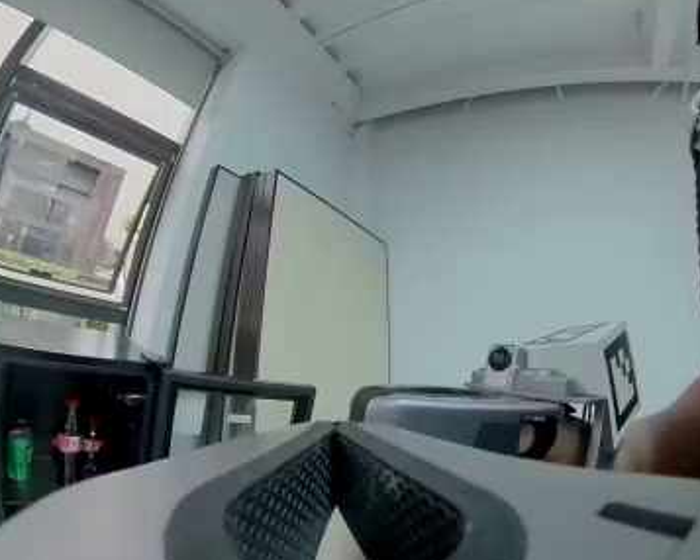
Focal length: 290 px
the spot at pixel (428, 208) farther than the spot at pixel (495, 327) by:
0.3 metres
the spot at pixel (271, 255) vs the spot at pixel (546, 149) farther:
The spot at pixel (546, 149)
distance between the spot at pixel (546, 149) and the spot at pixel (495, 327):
1.0 metres
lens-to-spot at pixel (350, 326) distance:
1.3 metres
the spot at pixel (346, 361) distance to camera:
1.3 metres
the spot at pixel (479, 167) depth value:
1.5 metres
